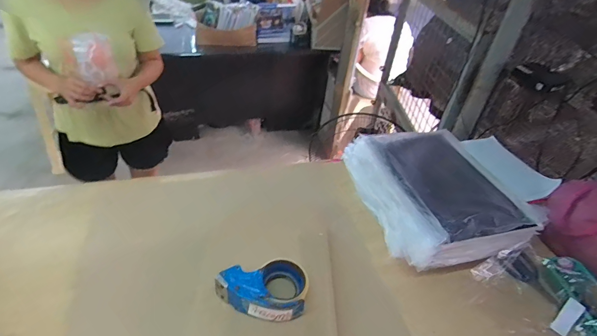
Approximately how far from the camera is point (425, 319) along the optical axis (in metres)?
0.72

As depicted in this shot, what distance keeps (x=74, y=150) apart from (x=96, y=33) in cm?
47.7

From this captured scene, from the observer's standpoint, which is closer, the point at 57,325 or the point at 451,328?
the point at 57,325

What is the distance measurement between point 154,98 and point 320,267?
0.95 meters

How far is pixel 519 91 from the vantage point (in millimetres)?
1104

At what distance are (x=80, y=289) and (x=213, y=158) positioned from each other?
6.506 ft

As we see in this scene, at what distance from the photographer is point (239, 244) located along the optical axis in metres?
0.78

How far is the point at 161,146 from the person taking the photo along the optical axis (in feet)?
4.81

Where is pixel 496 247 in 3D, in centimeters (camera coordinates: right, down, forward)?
(46.3, 18.6, 75.8)

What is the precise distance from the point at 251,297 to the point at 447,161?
0.67 m

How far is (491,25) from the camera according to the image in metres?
1.14

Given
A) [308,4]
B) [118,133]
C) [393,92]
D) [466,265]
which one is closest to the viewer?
[466,265]

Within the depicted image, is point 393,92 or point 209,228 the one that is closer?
point 209,228

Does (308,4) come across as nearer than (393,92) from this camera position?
No

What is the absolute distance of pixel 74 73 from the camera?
1.02 meters

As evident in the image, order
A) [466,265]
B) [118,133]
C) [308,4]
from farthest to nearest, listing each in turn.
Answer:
[308,4] → [118,133] → [466,265]

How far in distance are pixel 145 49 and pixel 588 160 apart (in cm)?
157.1

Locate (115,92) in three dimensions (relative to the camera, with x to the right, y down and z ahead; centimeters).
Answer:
(-57.7, -23.8, 102.0)

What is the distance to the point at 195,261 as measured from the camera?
2.524 feet

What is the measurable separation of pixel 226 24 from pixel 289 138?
3.470 feet

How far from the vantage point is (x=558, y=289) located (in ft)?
2.51

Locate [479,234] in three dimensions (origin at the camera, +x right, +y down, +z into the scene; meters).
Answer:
(0.413, 0.151, 0.739)

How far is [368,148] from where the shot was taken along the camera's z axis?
91.4 cm
